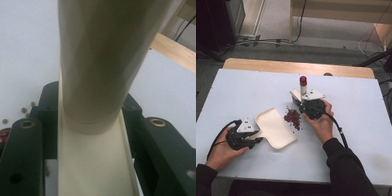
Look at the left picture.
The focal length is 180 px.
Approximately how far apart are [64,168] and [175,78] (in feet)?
0.749

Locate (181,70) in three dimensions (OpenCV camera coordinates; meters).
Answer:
(0.117, -0.039, 0.273)

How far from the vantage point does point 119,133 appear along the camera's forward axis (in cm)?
7.9

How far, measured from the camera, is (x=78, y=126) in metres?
0.077

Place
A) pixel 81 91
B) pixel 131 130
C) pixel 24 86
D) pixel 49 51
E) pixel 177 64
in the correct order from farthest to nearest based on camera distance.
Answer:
pixel 177 64
pixel 49 51
pixel 24 86
pixel 131 130
pixel 81 91

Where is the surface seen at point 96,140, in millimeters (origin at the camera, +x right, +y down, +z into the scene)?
(-1, 18, 76)

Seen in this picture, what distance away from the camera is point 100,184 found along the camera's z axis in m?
0.065

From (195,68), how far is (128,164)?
0.305m

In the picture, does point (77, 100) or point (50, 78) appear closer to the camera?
point (77, 100)

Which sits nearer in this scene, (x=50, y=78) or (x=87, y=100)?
(x=87, y=100)

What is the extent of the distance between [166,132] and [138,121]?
0.015m

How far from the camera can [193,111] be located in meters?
0.228

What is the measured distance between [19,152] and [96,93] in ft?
0.108

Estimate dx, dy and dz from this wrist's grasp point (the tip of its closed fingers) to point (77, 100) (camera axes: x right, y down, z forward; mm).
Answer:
(2, -6, -45)

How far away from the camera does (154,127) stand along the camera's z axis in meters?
0.075

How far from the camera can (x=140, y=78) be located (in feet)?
0.783

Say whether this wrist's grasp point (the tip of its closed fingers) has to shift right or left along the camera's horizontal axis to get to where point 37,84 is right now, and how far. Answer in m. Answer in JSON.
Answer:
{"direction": "left", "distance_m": 0.056}

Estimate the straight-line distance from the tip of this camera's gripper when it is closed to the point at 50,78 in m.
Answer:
0.098

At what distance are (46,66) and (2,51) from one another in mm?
57

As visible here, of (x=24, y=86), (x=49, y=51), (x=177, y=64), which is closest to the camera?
(x=24, y=86)

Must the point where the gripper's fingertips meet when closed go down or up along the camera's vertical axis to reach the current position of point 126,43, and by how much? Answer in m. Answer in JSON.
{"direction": "up", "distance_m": 0.021}

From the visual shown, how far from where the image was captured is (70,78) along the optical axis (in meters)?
0.061

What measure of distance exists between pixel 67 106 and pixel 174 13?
141.0cm

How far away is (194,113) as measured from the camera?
0.227 meters

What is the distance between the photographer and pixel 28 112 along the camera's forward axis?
162mm

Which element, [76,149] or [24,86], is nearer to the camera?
[76,149]

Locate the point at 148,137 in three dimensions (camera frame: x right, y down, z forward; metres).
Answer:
(0.019, 0.015, 0.072)
